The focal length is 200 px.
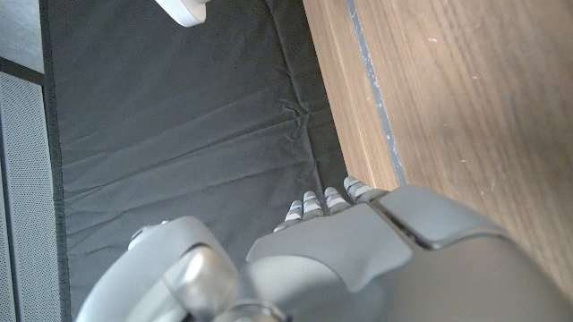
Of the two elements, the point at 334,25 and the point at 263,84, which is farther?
the point at 263,84

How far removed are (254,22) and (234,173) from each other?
398mm

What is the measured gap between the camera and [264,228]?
49.9cm

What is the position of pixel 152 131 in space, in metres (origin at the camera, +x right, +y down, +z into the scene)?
(-0.375, -0.094, 0.577)

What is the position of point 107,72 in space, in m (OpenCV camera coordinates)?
(-0.549, -0.271, 0.628)

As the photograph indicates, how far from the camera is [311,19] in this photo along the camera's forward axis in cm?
48.7

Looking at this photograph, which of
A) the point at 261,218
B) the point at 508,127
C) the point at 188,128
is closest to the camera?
the point at 508,127

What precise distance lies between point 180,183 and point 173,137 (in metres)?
0.12

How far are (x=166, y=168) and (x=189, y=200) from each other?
0.11m

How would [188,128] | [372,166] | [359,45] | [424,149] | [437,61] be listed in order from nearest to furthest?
[437,61], [424,149], [359,45], [372,166], [188,128]

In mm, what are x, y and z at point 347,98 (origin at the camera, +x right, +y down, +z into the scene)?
(119, -113, 363)

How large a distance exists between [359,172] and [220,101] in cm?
40.3

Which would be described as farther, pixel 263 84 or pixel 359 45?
pixel 263 84

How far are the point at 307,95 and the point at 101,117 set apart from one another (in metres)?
0.63

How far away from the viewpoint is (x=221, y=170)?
20.94 inches

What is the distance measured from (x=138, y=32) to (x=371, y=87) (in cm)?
73.8

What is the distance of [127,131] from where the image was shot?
1.938 feet

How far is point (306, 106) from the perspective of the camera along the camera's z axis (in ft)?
1.70

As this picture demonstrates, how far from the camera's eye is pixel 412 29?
0.16 metres

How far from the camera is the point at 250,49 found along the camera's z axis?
1.838 ft

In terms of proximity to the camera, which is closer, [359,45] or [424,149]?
[424,149]

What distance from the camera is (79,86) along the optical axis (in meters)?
0.64

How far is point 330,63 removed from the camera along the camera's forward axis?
1.364ft
